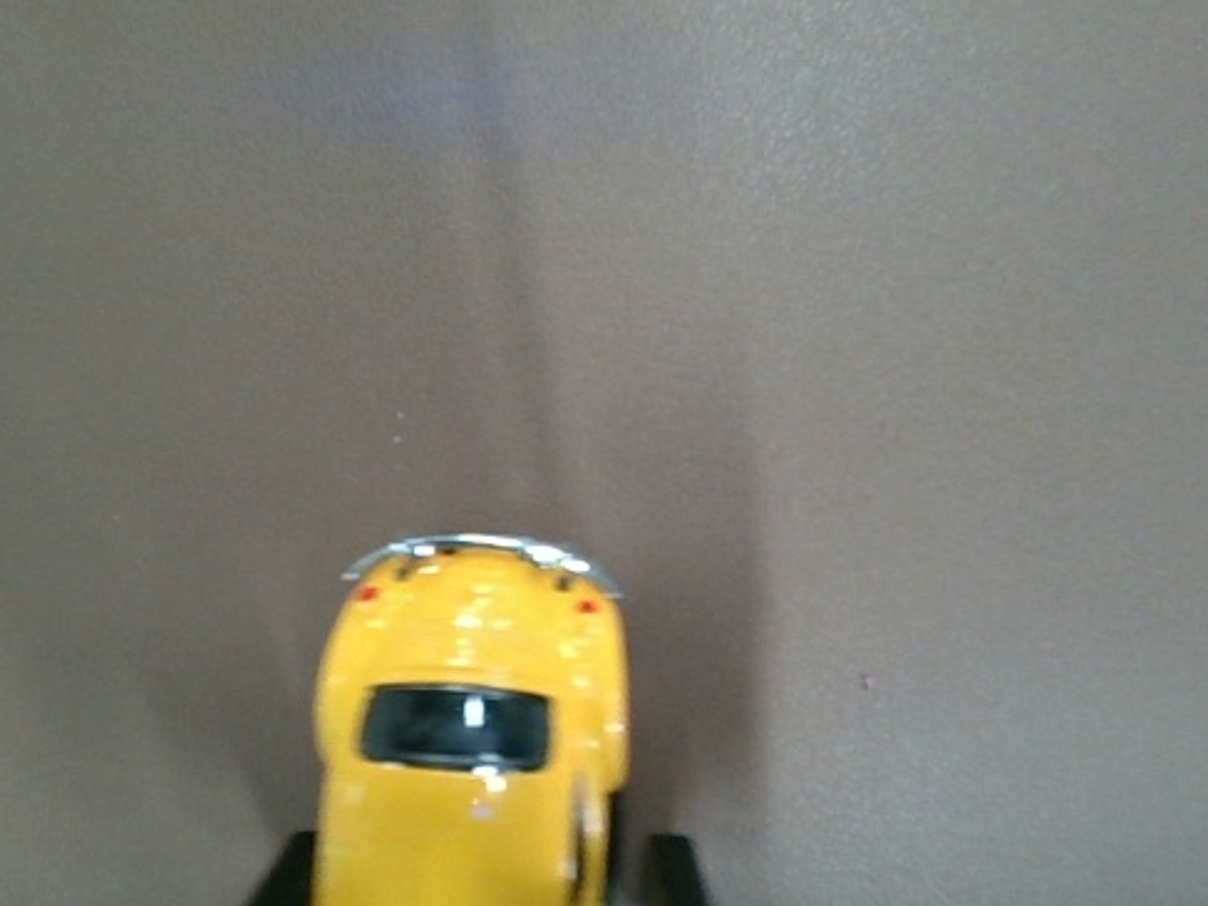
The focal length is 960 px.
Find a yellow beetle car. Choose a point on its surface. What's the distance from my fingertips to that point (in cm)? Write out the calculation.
Where the fingertips would meet: pixel (498, 887), depth: about 16.4 cm
Yellow beetle car: pixel (470, 721), depth: about 11.7 cm
Ahead = object depth - fingertip depth = 11.7 - 16.4 = -4.7 cm
Right of the fingertips: about 0.0 cm
Down from the fingertips: about -3.7 cm
Total distance = sqrt(ahead^2 + right^2 + down^2) = sqrt((-4.7)^2 + 0.0^2 + (-3.7)^2) = 6.0 cm
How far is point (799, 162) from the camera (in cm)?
14.5
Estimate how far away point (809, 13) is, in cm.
14.2
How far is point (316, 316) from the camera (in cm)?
15.2
